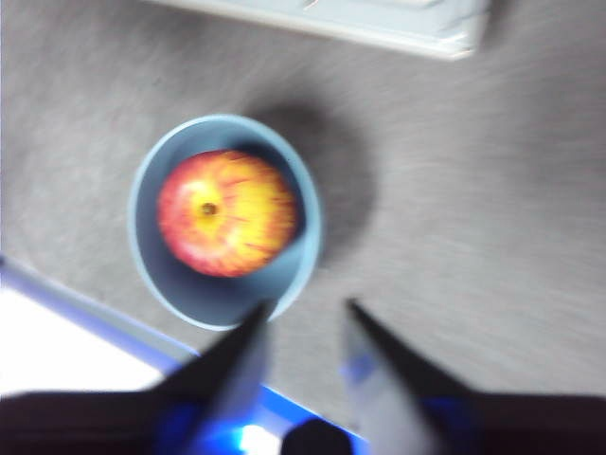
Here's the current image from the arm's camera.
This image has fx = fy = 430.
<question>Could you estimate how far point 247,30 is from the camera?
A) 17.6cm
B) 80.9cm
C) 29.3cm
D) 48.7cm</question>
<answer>C) 29.3cm</answer>
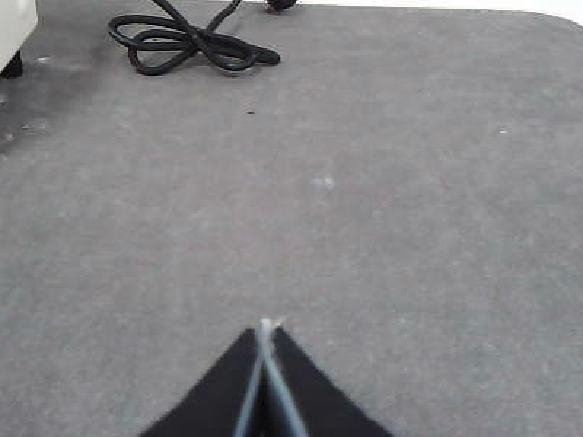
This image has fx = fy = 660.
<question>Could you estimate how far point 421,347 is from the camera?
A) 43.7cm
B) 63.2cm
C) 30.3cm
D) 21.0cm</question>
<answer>C) 30.3cm</answer>
